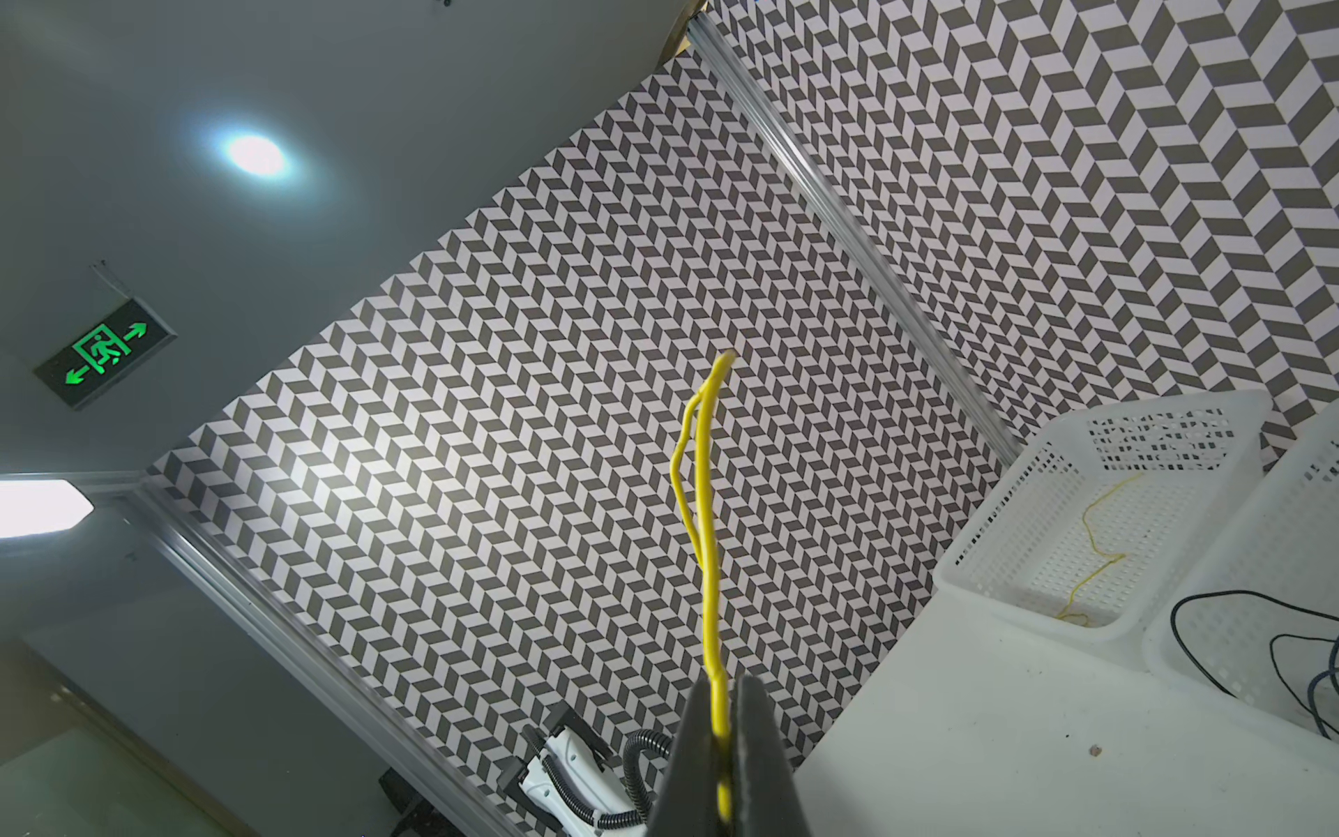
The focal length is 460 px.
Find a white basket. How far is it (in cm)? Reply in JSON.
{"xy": [1020, 556], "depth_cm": 68.0}
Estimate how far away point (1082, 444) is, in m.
0.713
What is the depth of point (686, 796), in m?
0.061
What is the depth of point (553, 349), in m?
0.727
